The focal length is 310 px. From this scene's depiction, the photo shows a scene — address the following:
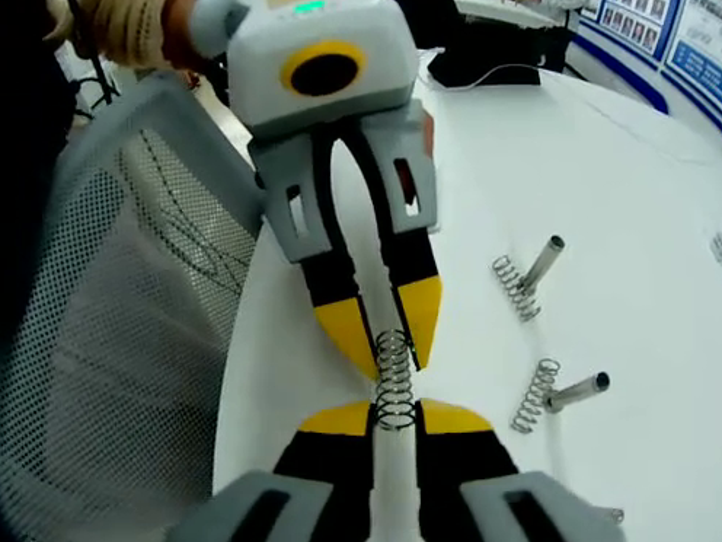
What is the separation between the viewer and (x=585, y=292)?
0.20 metres

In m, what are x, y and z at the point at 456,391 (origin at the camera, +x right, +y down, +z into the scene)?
(0.058, 0.077, 0.176)

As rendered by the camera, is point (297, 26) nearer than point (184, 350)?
Yes

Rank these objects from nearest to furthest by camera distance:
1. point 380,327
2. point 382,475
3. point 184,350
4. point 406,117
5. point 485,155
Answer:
point 406,117, point 382,475, point 380,327, point 184,350, point 485,155

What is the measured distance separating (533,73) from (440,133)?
31.6cm

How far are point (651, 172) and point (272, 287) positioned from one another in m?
0.54

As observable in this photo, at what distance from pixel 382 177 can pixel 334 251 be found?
0.128 feet

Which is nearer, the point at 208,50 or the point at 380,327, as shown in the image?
the point at 208,50

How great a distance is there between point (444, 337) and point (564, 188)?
22.4cm

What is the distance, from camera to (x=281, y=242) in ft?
0.45

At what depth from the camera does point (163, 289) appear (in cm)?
23.7

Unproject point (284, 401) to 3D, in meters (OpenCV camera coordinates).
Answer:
(-0.050, 0.083, 0.179)

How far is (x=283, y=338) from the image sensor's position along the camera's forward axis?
0.20 meters

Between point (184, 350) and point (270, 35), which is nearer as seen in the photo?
point (270, 35)

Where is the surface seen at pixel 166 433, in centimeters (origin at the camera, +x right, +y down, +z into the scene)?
(-15.7, 12.8, 18.1)

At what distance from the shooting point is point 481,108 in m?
0.36

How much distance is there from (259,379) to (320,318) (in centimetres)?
8.5

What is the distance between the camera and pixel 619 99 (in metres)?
0.45

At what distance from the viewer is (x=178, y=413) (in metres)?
0.21

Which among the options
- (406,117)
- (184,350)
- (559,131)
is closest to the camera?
(406,117)

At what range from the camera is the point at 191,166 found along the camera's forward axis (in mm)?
220

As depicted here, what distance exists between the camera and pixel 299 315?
8.34 inches

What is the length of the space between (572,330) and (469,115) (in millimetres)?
301
